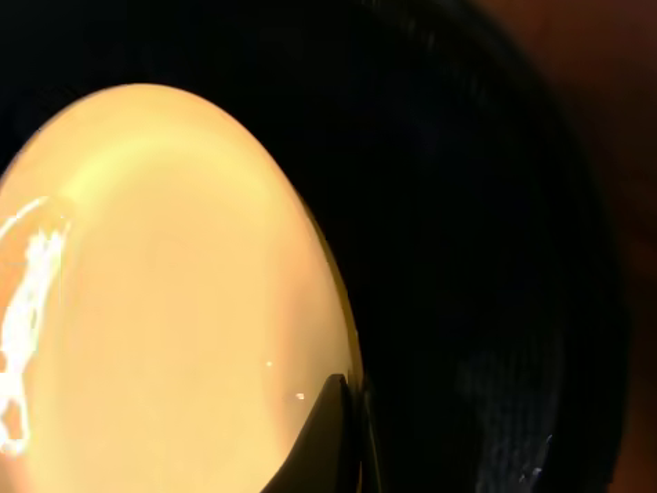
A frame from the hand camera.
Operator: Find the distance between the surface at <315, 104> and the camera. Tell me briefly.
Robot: I'd say 20 centimetres.
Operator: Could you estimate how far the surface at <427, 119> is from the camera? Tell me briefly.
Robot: About 20 centimetres from the camera.
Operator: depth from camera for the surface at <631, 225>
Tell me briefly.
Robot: Around 20 centimetres.
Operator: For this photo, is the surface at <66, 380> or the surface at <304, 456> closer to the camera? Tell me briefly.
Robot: The surface at <304, 456>, by the look of it.
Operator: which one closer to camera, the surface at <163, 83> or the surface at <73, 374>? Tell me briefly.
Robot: The surface at <73, 374> is closer to the camera.
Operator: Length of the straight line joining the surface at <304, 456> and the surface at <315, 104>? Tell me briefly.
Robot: About 17 centimetres.
